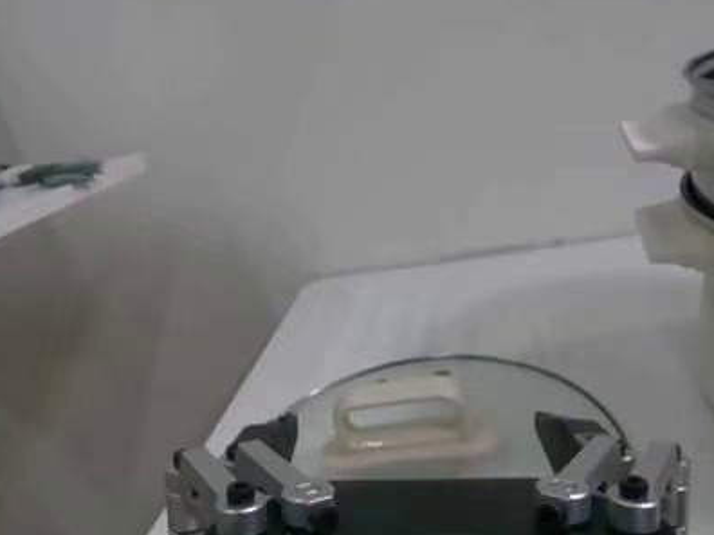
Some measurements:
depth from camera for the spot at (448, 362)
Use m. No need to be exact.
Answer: 0.50
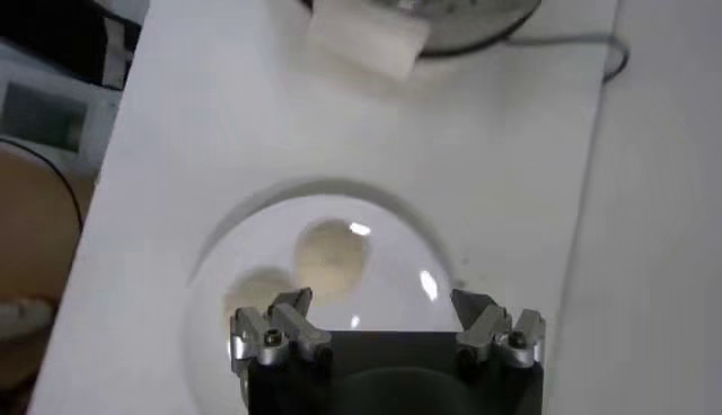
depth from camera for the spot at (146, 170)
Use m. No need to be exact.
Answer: 0.40
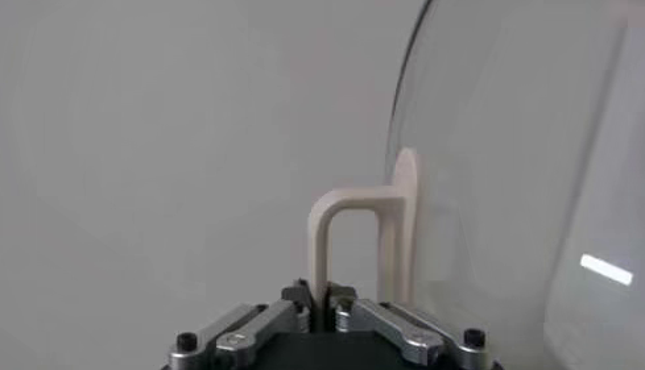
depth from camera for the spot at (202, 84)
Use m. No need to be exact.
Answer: 0.53
